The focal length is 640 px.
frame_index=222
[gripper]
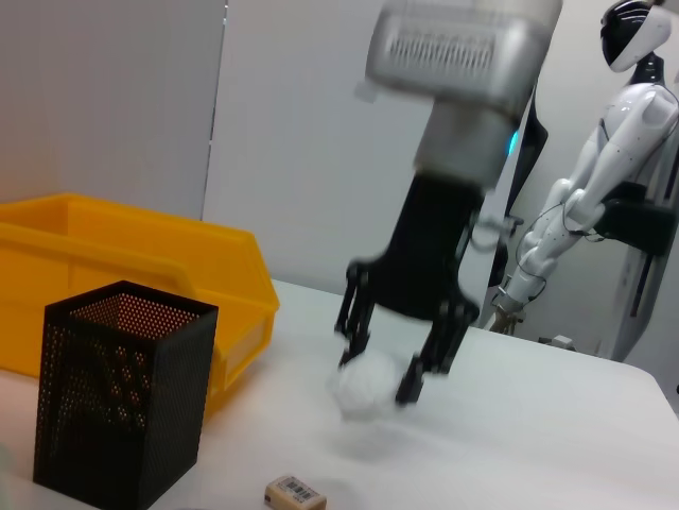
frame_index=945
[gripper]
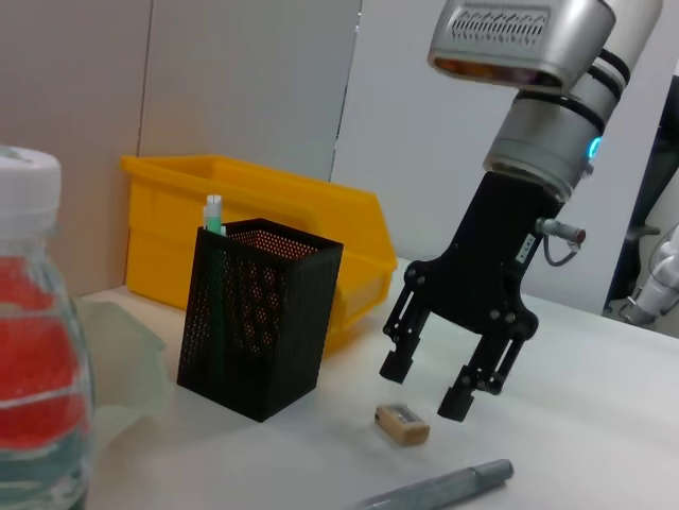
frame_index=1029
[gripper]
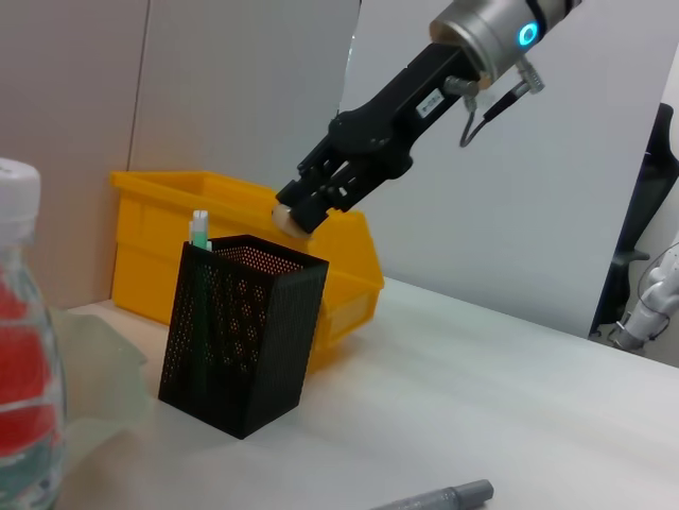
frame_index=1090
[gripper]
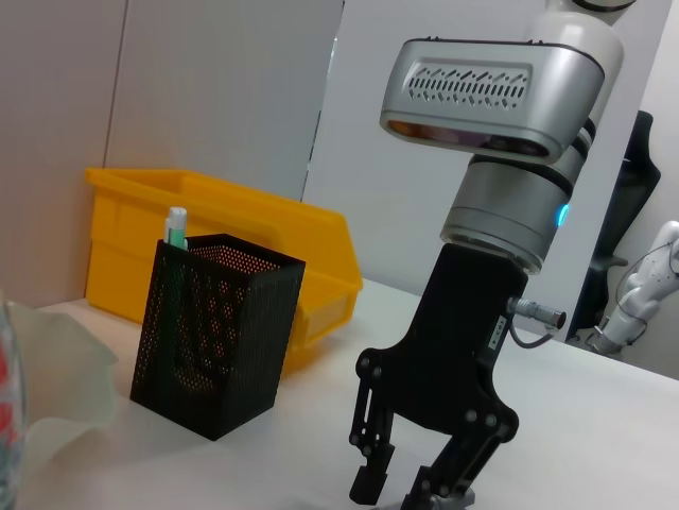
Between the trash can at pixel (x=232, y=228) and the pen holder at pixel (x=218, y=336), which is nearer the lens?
the pen holder

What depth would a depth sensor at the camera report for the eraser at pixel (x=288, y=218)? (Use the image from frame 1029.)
about 44.8 cm

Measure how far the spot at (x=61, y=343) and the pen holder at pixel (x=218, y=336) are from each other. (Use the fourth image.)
about 9.1 cm

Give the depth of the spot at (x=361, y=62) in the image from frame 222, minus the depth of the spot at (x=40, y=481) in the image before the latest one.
63.1 cm

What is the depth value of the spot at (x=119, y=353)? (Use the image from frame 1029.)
about 38.1 cm

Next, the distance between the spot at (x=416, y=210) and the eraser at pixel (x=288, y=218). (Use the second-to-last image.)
about 48.0 cm

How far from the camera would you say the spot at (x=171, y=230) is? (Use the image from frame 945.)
about 54.6 cm

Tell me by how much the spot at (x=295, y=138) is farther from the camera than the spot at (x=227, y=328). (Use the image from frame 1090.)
about 48.7 cm

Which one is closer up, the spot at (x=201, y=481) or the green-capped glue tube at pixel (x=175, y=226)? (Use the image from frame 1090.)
the spot at (x=201, y=481)

